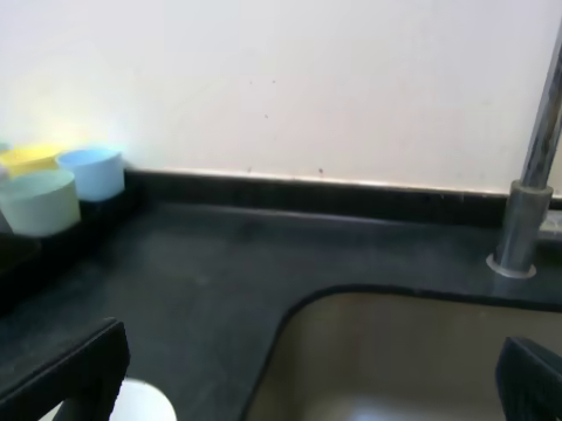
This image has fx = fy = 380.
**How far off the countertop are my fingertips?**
16.7 centimeters

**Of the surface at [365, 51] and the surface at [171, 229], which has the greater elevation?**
The surface at [365, 51]

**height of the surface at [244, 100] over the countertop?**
14.4 centimeters

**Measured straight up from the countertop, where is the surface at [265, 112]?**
13.1 centimeters

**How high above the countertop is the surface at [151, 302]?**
0.0 centimeters

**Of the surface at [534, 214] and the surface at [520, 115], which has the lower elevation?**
The surface at [534, 214]

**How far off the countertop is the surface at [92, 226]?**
2.6 centimeters

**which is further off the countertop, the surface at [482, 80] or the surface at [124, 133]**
The surface at [482, 80]

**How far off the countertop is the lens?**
24.3 centimeters

